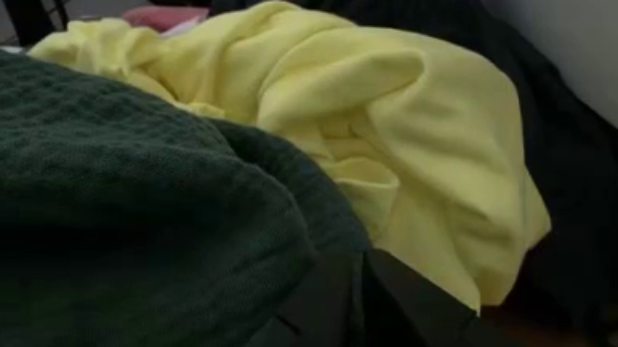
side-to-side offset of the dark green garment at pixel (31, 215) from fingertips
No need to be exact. Should be 6 cm left.
